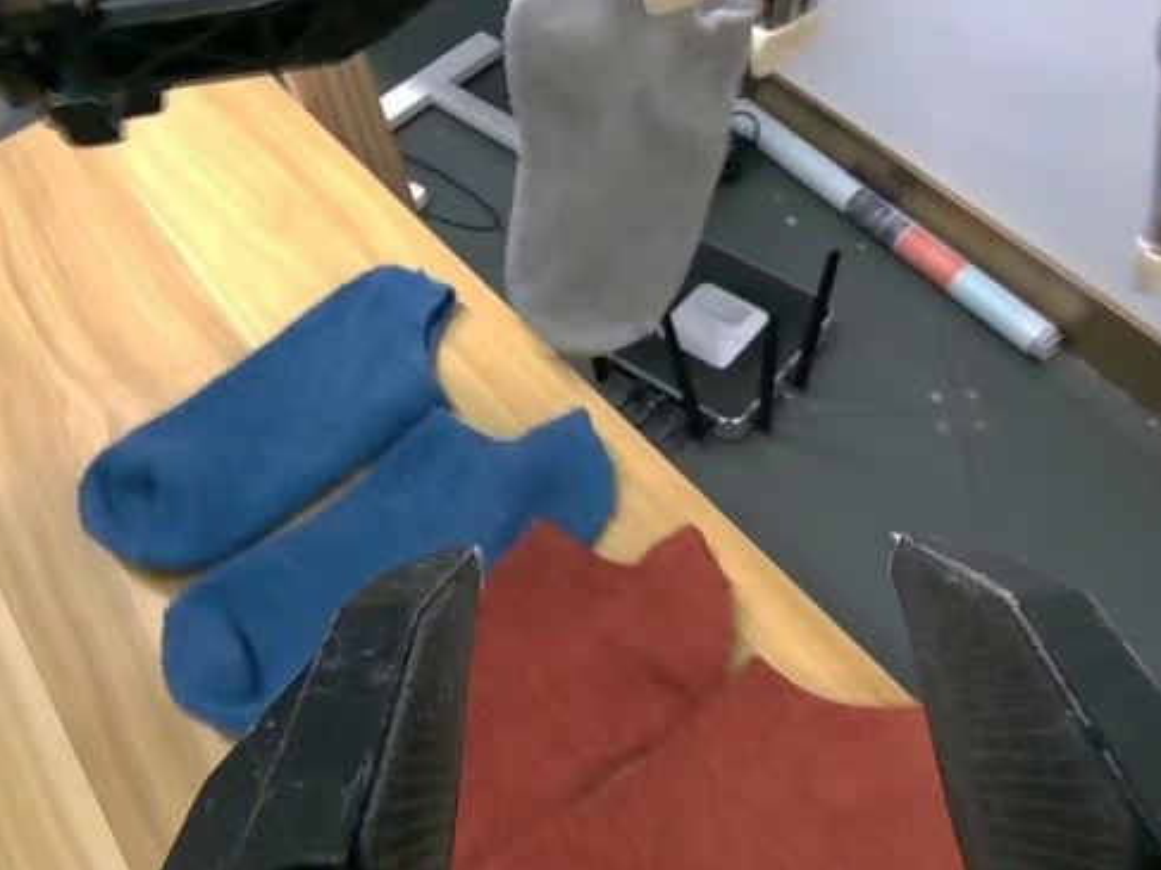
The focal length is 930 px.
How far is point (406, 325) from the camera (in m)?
0.418
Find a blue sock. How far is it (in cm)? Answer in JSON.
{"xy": [203, 480], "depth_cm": 37.7}
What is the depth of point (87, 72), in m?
0.199
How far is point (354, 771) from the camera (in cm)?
6.3
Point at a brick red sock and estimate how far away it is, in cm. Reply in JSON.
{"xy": [768, 842], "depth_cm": 29.0}
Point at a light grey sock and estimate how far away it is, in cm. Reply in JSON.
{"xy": [621, 91], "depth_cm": 30.6}
